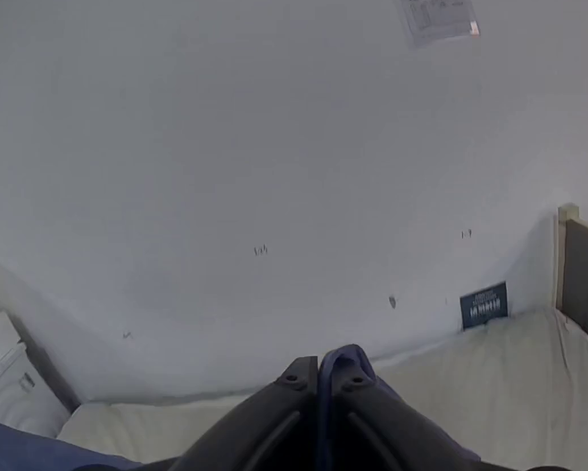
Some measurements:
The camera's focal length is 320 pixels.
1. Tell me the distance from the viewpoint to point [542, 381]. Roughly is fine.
61 cm
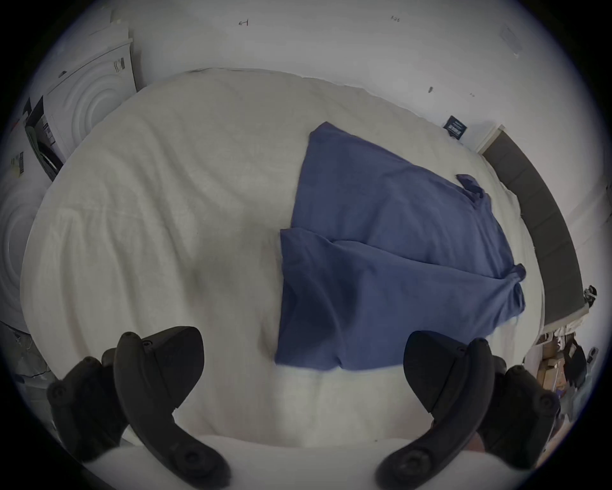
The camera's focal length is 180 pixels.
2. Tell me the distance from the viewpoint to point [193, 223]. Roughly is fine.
17 cm
